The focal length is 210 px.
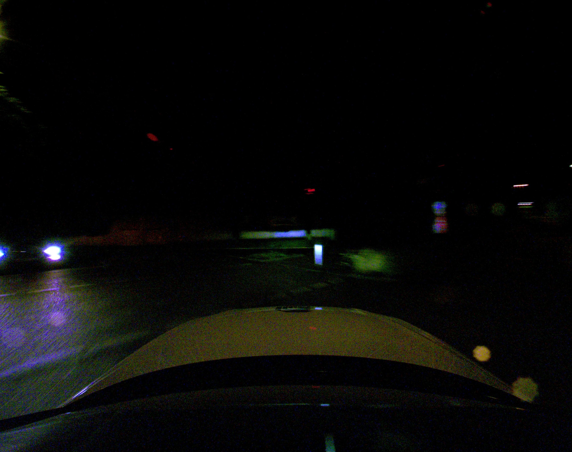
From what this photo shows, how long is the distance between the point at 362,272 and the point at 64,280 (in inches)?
360

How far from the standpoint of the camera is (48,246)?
28.0 feet

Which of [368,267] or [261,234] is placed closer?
[368,267]

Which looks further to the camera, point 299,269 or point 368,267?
point 299,269

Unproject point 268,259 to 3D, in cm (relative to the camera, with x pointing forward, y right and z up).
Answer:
(947, -96, -150)

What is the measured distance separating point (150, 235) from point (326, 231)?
23.3 m

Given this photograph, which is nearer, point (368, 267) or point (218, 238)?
point (368, 267)

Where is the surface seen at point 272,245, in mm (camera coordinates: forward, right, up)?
(15741, -1315, -1525)

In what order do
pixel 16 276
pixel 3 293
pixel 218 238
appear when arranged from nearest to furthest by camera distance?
pixel 3 293 → pixel 16 276 → pixel 218 238

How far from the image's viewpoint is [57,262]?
8157 millimetres

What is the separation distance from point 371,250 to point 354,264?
1.15 metres

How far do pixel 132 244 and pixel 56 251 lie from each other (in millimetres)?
21045

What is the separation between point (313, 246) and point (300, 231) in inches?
474

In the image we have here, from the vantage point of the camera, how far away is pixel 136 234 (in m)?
26.4

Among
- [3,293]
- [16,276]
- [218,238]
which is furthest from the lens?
[218,238]

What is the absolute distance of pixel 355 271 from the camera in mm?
6554

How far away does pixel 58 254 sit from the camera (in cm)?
823

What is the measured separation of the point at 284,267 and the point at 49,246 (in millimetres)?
9059

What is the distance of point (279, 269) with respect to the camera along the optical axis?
7.73 m

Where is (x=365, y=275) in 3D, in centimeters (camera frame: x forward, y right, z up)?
(612, 218, -144)

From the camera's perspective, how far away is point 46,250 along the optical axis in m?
8.00

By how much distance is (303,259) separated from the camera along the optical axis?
986 cm

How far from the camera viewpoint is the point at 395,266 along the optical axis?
6.15 metres
